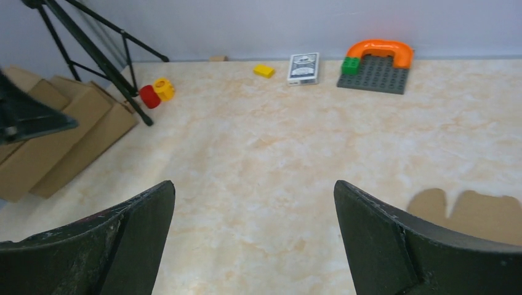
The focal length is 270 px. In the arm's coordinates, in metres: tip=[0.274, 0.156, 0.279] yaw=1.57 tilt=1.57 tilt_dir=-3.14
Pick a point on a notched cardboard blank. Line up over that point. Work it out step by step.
Notched cardboard blank: at (484, 217)
Where the gripper would land: (307, 292)
Gap right in the picture ≈ 0.240 m
Gap up in the picture ≈ 0.072 m
Picture right, in the arm's axes = (cos(yaw), sin(yaw)) = (cos(1.57), sin(1.57)) = (0.001, 1.000)
Picture up, in the arm's axes = (-sin(yaw), cos(yaw)) = (-1.000, 0.001)
Move = gap right × picture right + gap up × picture up = 0.240 × (0.001, 1.000) + 0.072 × (-1.000, 0.001) = (-0.072, 0.240) m
Target = tip + move = (0.274, 0.156) + (-0.072, 0.240) = (0.202, 0.396) m
Distance to move = √((-0.072)² + 0.240²) = 0.251 m
Lined up to begin with (within 0.02 m)? 0.251 ≥ 0.02, so no
